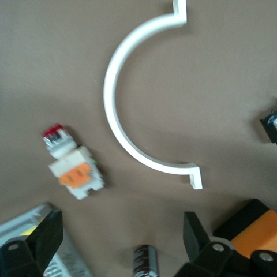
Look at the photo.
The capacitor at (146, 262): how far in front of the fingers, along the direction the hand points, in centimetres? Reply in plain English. The approach depth from the fingertips to the capacitor at (146, 262) is about 7.3 centimetres.
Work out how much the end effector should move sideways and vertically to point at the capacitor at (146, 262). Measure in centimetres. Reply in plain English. For a straight-on approach to the capacitor at (146, 262), shift the end effector 2.1 centimetres right and 7.7 centimetres down.
